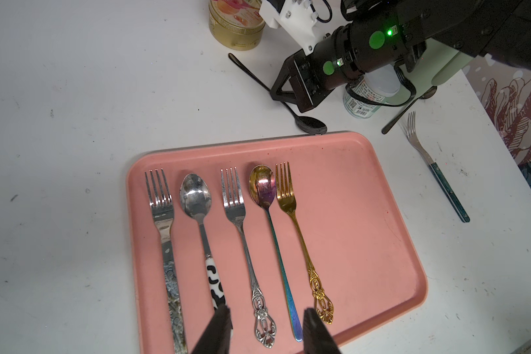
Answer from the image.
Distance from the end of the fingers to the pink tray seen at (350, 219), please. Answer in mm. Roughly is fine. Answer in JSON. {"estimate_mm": 278}
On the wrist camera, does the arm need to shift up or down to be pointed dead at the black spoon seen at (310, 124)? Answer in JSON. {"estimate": "up"}
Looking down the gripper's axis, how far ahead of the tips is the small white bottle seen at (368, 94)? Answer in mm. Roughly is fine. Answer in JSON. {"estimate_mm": 339}
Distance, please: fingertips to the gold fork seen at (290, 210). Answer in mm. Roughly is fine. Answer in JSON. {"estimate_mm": 224}
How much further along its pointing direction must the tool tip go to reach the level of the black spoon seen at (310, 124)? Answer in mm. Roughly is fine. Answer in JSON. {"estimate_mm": 315}
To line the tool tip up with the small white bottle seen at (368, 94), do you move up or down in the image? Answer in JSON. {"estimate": "up"}
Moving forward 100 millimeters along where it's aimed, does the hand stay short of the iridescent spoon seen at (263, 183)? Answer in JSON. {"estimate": true}
